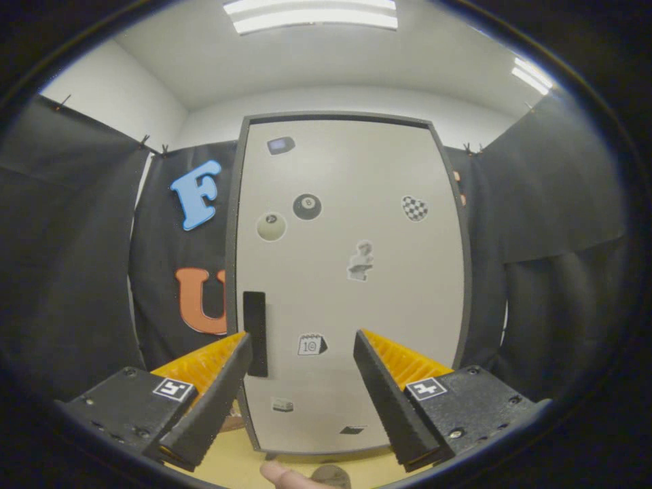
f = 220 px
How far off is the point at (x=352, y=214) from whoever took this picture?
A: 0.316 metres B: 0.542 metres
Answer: A: 0.316 metres
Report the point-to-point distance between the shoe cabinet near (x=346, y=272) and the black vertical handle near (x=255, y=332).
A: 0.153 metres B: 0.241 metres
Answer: A: 0.153 metres
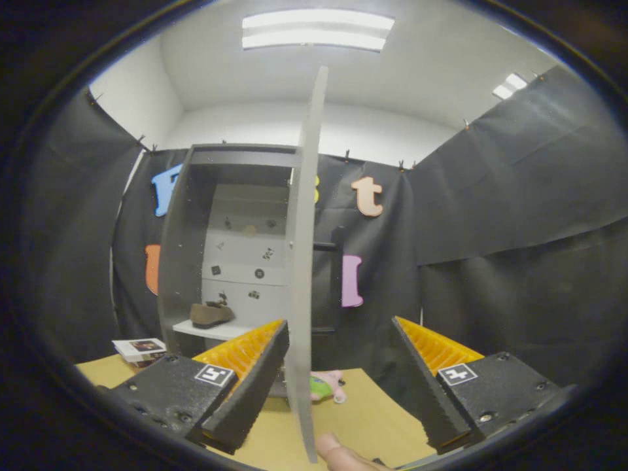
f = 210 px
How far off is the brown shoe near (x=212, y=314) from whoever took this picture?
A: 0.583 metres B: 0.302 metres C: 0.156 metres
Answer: A: 0.583 metres
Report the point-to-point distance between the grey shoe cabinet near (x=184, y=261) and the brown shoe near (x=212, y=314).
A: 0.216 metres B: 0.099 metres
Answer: A: 0.216 metres
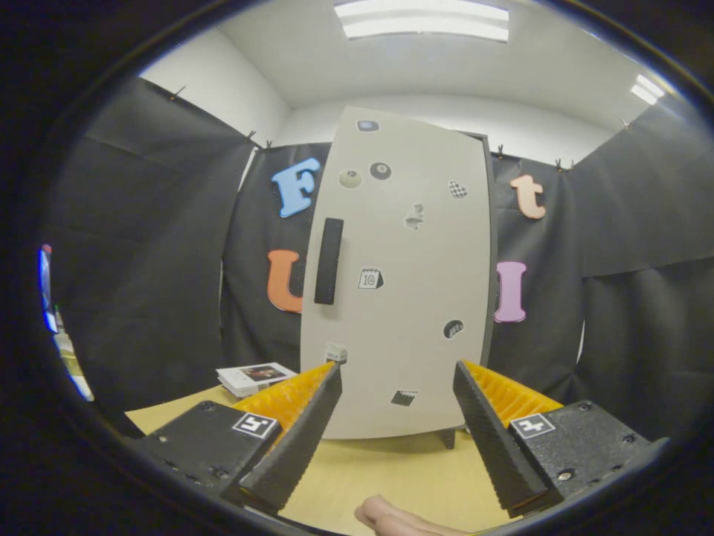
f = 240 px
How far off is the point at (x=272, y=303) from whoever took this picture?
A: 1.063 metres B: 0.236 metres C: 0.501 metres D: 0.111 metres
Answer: A: 1.063 metres
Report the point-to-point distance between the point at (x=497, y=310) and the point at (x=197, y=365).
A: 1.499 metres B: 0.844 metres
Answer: A: 1.499 metres
